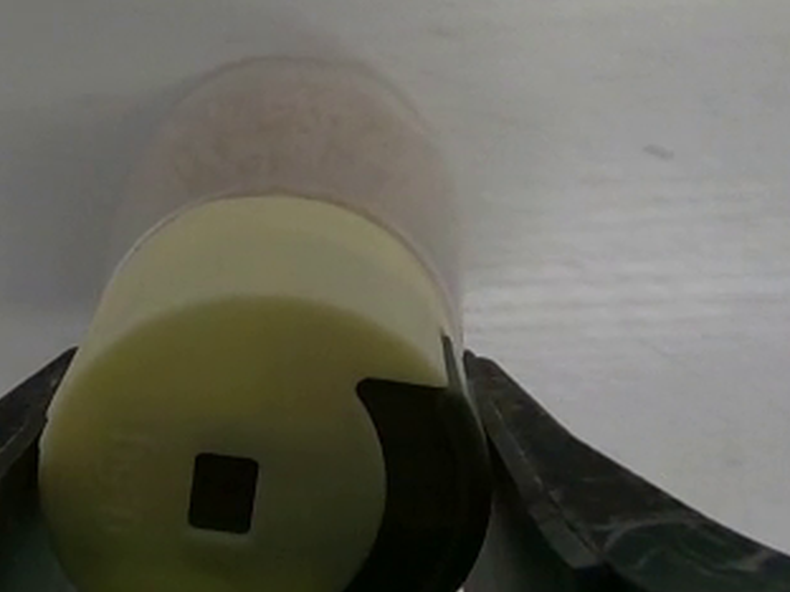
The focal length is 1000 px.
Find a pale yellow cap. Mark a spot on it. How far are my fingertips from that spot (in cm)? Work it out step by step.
Where the fingertips would meet: at (281, 377), depth ~ 14.9 cm
Pale yellow cap: at (216, 469), depth ~ 10.3 cm
Ahead = object depth - fingertip depth = 10.3 - 14.9 = -4.6 cm
Right of the fingertips ~ -0.5 cm
Down from the fingertips ~ 0.4 cm
Distance = sqrt(ahead**2 + right**2 + down**2) = sqrt((-4.6)**2 + (-0.5)**2 + 0.4**2) = 4.6 cm
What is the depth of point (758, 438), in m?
0.216
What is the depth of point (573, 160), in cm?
20.0
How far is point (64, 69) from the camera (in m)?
0.197
